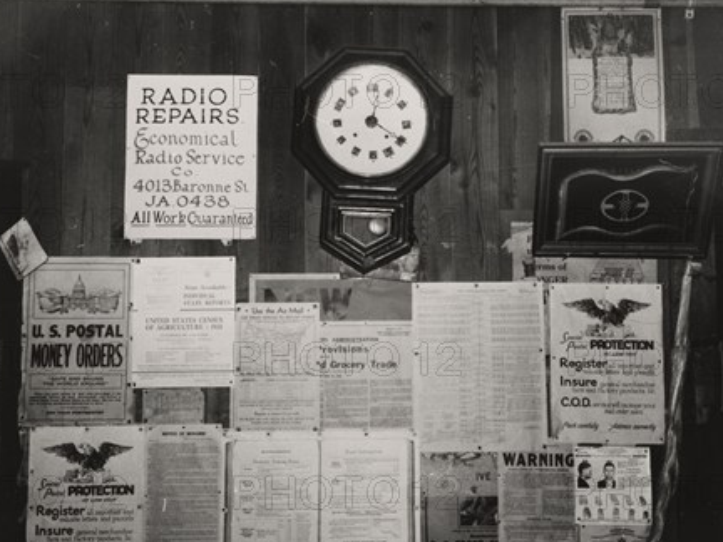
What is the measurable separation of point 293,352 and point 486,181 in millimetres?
992

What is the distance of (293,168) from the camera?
339 cm

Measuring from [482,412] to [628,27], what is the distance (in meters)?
1.61

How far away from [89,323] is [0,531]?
2.76 ft

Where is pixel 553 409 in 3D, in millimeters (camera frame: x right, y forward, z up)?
(725, 3264, -523)

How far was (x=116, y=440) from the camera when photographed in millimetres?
3314

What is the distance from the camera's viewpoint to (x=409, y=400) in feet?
10.8

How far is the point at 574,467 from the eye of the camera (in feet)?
10.6

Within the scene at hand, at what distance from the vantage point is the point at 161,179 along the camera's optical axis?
338 centimetres

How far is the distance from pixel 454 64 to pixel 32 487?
2.28 m

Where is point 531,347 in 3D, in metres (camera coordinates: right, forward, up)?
(0.65, 3.29, -0.29)

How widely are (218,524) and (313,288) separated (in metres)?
0.95

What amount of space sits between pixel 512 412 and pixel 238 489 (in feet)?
3.51

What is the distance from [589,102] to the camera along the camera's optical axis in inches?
132

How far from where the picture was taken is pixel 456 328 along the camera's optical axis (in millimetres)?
3295

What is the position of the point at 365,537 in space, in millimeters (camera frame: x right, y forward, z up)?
(16, 3242, -995)

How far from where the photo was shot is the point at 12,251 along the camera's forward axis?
3381 mm

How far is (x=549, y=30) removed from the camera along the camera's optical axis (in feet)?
11.2
